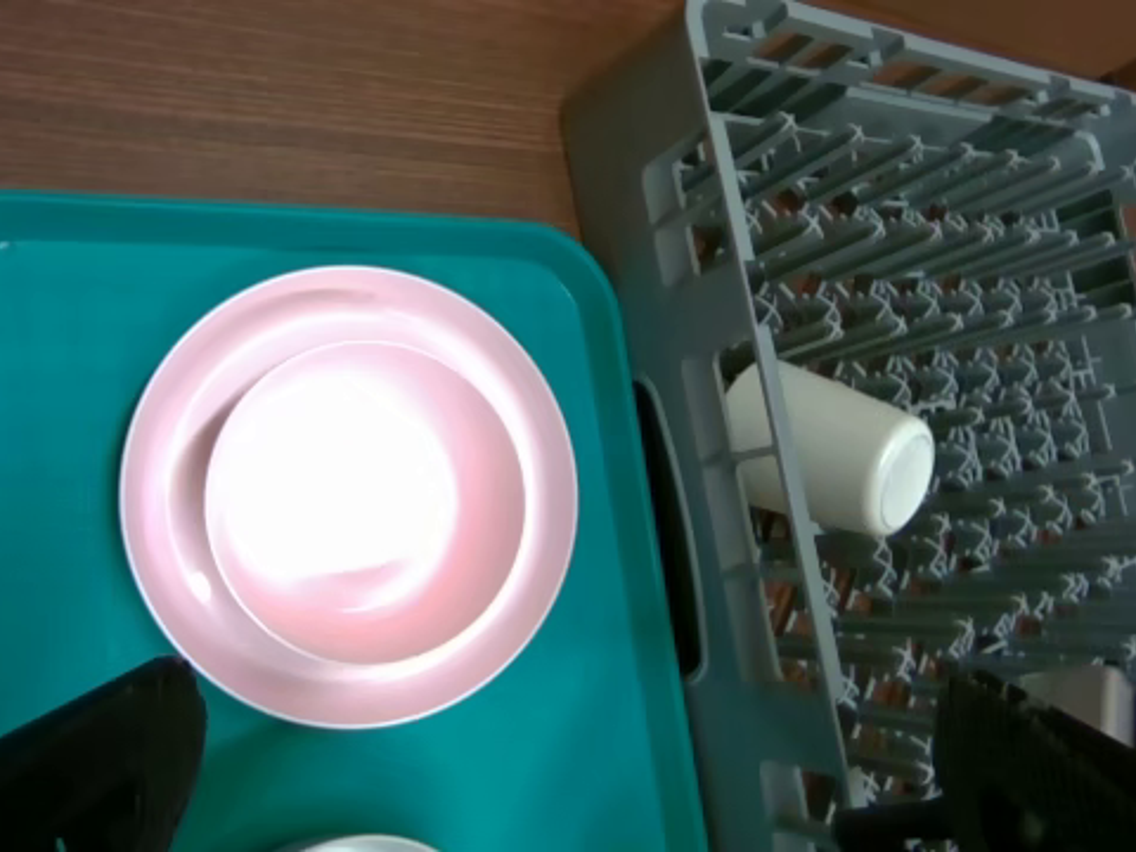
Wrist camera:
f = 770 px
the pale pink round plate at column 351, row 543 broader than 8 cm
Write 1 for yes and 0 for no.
1
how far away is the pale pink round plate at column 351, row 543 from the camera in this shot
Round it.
32 cm.
